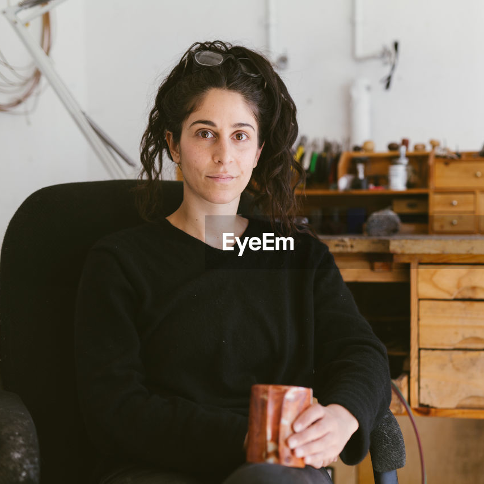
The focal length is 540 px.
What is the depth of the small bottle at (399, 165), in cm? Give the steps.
Edge pixels: (400, 145), (399, 190)
Physical size ~ 15.1 cm
Size in the image = sqrt((400 - 399)**2 + (190 - 145)**2) = 45 px
Depth = focal length * physical size / size in the image = 540 * 15.1 / 45 = 181.2 cm
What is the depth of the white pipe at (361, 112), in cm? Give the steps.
Edge pixels: (359, 78), (360, 146)
Physical size ~ 24.8 cm
Size in the image = sqrt((360 - 359)**2 + (146 - 78)**2) = 68 px
Depth = focal length * physical size / size in the image = 540 * 24.8 / 68 = 196.9 cm
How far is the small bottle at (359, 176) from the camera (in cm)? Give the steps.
Edge pixels: (363, 159), (358, 189)
Physical size ~ 10.3 cm
Size in the image = sqrt((363 - 358)**2 + (189 - 159)**2) = 30 px
Depth = focal length * physical size / size in the image = 540 * 10.3 / 30 = 185.4 cm
